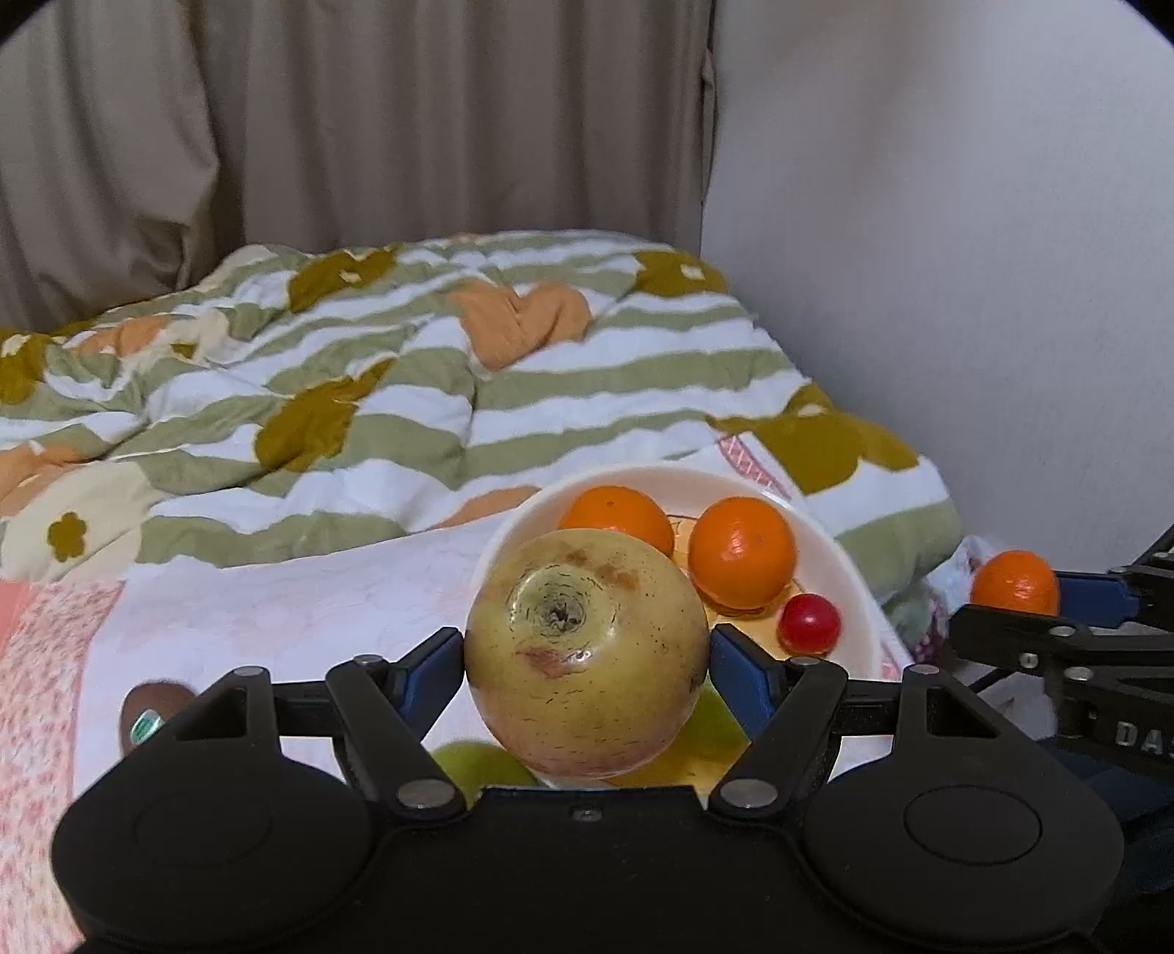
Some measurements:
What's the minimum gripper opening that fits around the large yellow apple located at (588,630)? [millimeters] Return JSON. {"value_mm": 62}
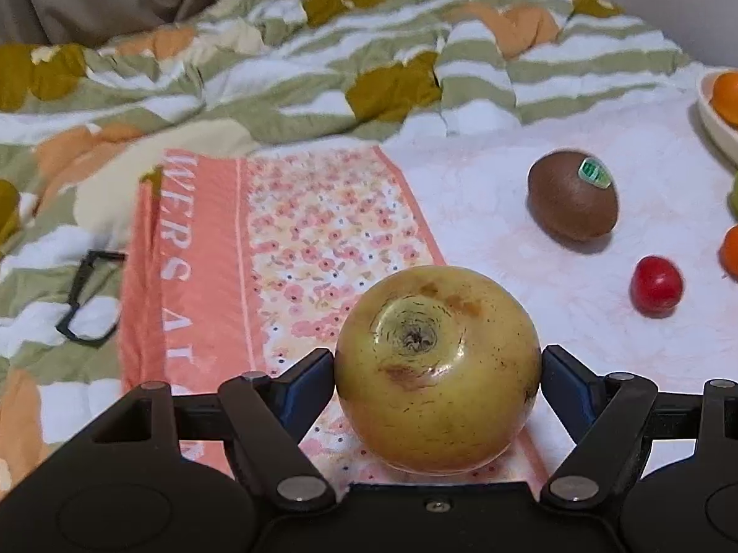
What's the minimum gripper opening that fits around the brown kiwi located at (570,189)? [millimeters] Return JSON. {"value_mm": 54}
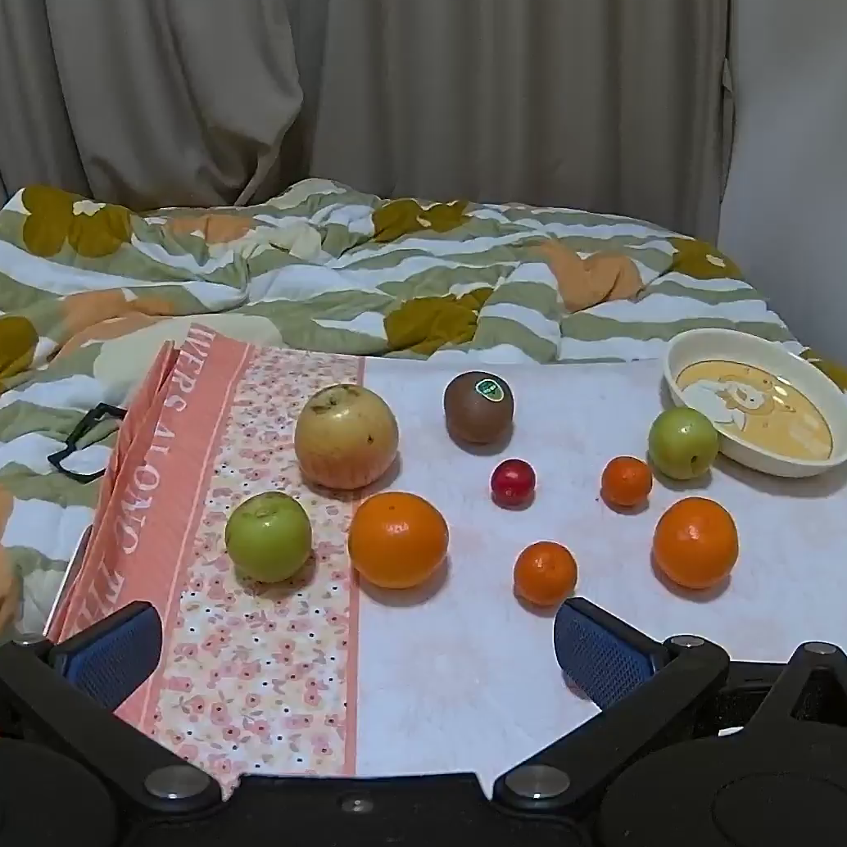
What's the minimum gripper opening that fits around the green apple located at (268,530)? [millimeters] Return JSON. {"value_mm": 51}
